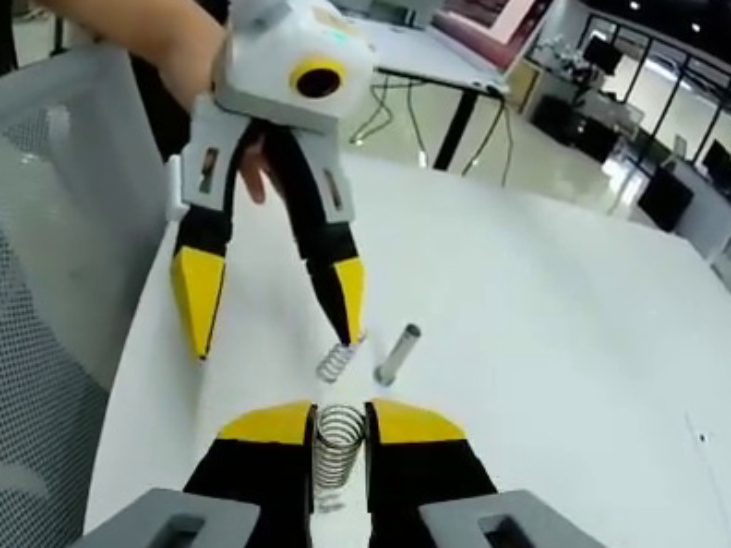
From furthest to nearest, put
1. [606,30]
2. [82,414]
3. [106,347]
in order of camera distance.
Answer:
[606,30] → [106,347] → [82,414]

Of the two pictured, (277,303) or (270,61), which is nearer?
(270,61)

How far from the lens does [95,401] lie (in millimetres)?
220

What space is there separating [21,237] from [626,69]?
6.145m

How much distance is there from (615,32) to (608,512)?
20.579 feet

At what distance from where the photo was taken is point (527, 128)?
14.042 feet

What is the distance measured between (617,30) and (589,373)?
615.4cm

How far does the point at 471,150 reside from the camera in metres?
2.951

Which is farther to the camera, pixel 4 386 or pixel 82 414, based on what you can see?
pixel 82 414

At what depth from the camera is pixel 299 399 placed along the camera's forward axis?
0.826 feet

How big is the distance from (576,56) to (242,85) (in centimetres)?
539.8

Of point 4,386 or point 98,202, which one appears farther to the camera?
point 98,202

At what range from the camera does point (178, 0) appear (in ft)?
0.607

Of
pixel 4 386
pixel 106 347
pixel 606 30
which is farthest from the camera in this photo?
pixel 606 30

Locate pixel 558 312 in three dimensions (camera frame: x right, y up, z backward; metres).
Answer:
(0.222, -0.048, -0.412)

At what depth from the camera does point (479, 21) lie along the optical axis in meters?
0.581

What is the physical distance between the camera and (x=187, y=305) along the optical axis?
16.0 centimetres

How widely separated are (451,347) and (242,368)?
17.2cm

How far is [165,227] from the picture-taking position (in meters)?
0.343

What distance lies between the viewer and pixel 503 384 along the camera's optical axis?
1.022ft

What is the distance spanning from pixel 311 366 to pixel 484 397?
0.462ft

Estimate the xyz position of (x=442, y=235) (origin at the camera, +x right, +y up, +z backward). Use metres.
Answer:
(0.091, 0.045, -0.455)

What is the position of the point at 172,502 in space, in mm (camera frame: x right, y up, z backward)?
(-33, -43, -56)
